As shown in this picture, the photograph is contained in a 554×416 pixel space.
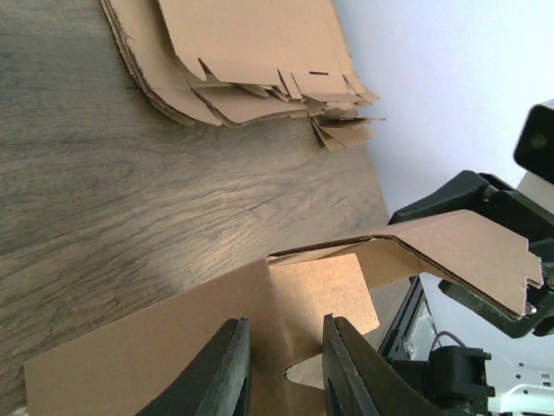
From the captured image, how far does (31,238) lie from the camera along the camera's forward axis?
225 mm

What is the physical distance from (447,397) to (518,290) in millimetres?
440

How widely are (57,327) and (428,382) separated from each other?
0.489 meters

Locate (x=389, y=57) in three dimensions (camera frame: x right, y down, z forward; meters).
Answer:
(0.231, -0.308, 0.714)

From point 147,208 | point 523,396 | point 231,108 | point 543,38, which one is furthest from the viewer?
point 543,38

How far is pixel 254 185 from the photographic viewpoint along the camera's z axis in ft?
1.362

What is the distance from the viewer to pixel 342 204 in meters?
0.585

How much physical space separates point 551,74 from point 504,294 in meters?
0.671

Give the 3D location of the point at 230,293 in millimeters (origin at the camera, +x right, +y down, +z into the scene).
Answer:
(-14, 26, 106)

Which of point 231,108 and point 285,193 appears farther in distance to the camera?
point 285,193

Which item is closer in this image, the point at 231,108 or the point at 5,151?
the point at 5,151

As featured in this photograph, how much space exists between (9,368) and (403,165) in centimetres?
72.5

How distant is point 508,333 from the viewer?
0.675 ft

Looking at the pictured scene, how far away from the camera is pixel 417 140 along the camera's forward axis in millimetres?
730

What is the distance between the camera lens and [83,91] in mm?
276

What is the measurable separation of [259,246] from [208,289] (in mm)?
286

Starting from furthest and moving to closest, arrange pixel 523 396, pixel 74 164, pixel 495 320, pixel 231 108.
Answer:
pixel 523 396, pixel 231 108, pixel 74 164, pixel 495 320

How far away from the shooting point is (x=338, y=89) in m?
0.541

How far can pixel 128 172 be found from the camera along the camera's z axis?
0.290 meters

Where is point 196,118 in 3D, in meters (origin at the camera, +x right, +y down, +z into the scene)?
(-0.074, -0.082, 0.325)

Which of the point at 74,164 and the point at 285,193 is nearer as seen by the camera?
the point at 74,164

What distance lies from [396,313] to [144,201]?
0.541 meters

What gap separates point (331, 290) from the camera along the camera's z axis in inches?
4.39
